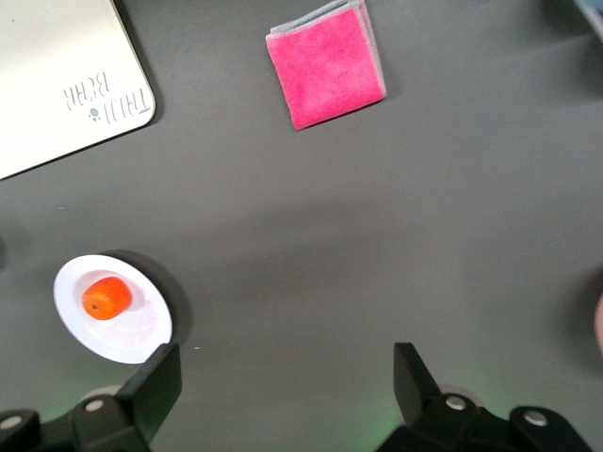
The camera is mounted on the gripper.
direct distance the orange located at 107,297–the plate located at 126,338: 5 inches
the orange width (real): 3 inches
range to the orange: 23 inches
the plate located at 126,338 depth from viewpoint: 26 inches
